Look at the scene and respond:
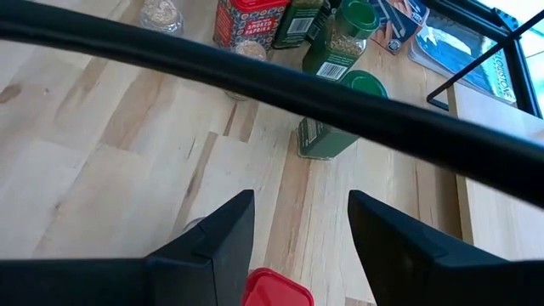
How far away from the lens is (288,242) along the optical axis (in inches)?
10.63

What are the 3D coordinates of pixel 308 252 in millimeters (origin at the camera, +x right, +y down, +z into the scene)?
(30, 98, 272)

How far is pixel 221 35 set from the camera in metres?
0.311

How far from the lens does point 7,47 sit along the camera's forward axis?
0.257 metres

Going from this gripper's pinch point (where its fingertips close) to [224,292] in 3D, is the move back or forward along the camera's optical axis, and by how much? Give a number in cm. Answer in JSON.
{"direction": "back", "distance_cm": 4.2}

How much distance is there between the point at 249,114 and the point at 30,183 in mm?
205

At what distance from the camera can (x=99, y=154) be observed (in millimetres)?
247

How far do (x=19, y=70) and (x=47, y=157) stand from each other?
9.4cm

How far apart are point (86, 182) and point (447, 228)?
15.55 inches

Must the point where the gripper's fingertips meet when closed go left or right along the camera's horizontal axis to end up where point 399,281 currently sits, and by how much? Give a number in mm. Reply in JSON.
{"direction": "right", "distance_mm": 21}

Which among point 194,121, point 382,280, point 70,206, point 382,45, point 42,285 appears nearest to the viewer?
point 42,285

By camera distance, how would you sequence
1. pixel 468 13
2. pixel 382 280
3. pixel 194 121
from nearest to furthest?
pixel 382 280
pixel 194 121
pixel 468 13

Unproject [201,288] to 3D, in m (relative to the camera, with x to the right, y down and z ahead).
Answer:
(-0.015, 0.025, 0.052)

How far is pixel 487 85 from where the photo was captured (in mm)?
471

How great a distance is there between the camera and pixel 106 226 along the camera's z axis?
0.227m

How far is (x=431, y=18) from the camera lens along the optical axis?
0.506 metres

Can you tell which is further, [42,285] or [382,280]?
[382,280]

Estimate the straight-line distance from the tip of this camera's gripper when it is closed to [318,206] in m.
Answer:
0.192

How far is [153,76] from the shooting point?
0.958ft

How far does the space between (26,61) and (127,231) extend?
0.628 feet

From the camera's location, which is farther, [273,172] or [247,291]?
[273,172]

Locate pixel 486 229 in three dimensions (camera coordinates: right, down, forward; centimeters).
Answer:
(22.7, 8.1, 29.6)

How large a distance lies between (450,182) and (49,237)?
441 mm

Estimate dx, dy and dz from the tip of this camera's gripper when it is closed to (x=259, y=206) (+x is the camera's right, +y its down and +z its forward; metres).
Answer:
(-0.029, 0.033, 0.166)

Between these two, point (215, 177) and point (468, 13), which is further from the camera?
point (468, 13)

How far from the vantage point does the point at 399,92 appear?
40.6cm

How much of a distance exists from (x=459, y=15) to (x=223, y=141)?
53.7cm
